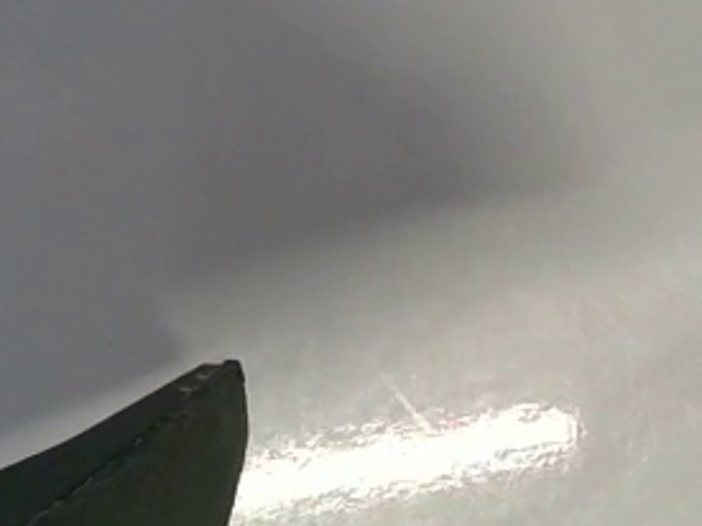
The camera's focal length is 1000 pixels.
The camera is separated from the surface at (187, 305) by 0.162 m.
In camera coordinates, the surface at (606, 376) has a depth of 0.194 m.
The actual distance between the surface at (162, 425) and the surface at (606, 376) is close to 0.102 m.
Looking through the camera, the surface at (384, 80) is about 0.164 m away.
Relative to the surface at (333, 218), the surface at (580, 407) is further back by 0.027 m.
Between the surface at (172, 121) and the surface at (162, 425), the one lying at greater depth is the surface at (172, 121).
